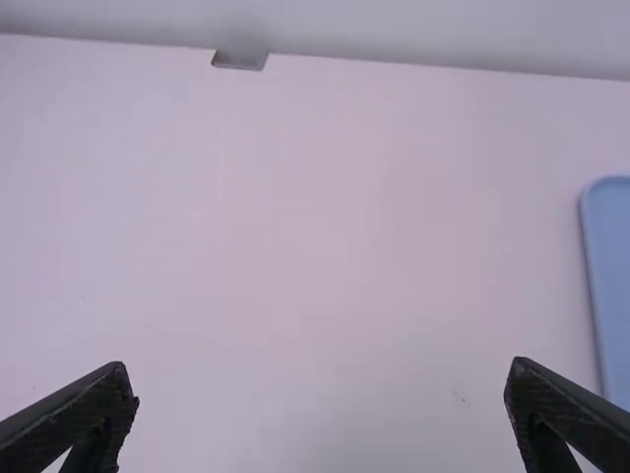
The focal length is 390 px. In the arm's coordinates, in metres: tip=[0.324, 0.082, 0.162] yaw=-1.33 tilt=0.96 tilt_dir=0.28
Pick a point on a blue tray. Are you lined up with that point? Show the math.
Blue tray: pixel (604, 206)
Going straight down, the gripper lands at: (336, 428)
Error right in the image ≈ 0.238 m
Error up in the image ≈ 0.170 m
Image right, in the arm's axes = (cos(yaw), sin(yaw)) = (cos(-1.33), sin(-1.33)) = (0.238, -0.971)
Image up, in the arm's axes = (-sin(yaw), cos(yaw)) = (0.971, 0.238)
Move = error right × image right + error up × image up = 0.238 × (0.238, -0.971) + 0.170 × (0.971, 0.238) = (0.222, -0.191) m
Target = tip + move = (0.324, 0.082) + (0.222, -0.191) = (0.546, -0.109) m
Length of the move = √(0.222² + (-0.191)²) = 0.293 m
Lined up (within 0.02 m)? 0.293 ≥ 0.02, so no
